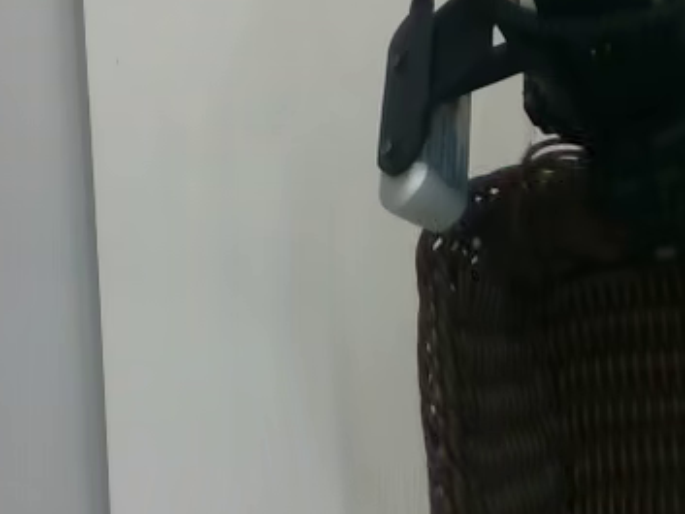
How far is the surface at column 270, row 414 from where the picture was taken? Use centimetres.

62.6 centimetres from the camera.

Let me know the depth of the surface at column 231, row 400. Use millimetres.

635 millimetres from the camera.

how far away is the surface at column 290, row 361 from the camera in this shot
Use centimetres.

Somewhere near 62.7 centimetres.

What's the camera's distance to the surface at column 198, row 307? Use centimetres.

65.5 centimetres, roughly.

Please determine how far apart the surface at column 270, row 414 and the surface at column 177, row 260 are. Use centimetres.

Roughly 10.7 centimetres in a straight line.

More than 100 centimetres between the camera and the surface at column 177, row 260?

No.

